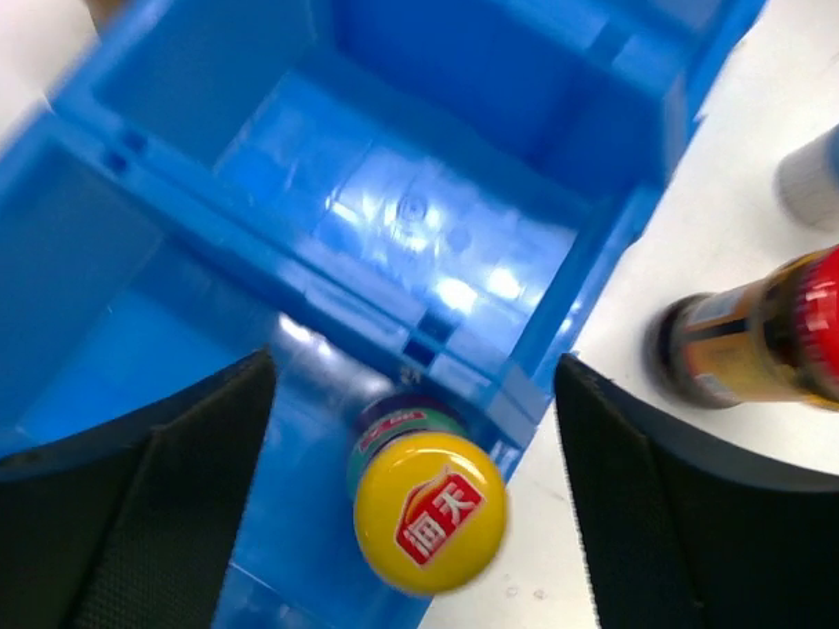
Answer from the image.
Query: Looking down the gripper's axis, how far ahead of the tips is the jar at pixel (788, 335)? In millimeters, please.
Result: It's 41 millimeters.
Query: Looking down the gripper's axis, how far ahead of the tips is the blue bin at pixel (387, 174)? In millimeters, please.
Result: It's 184 millimeters.
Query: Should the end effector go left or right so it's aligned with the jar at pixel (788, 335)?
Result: Pretty sure it's right.
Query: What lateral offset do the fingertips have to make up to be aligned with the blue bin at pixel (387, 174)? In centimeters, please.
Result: For the blue bin at pixel (387, 174): 2.4 centimeters left.
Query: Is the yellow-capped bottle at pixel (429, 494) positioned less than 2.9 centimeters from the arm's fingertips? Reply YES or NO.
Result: NO
